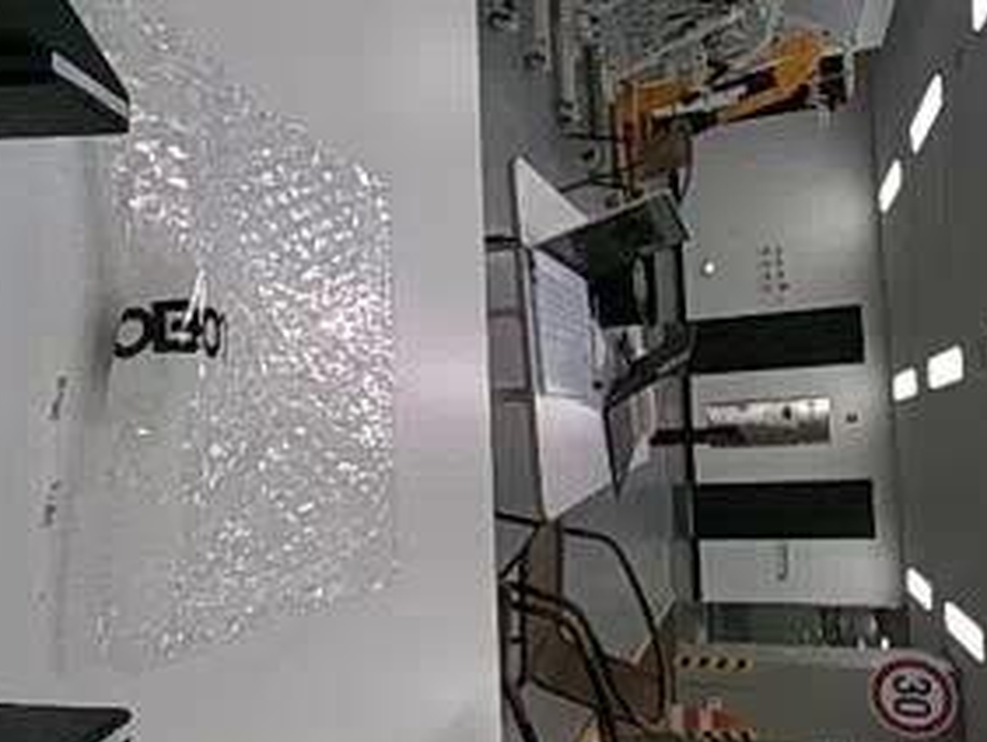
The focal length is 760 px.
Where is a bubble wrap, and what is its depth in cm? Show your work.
Position in the image: (236, 505)
Edges: (226, 638), (244, 88)
Size in pixels = √((244 - 226)² + (638 - 88)²) = 550 px
Real size ≈ 25.2 cm
Distance from the camera = focal length × real size / size in pixels = 760 × 25.2 / 550 = 34.8 cm
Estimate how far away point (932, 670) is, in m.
4.292
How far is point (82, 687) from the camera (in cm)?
26.7
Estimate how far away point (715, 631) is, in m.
7.062
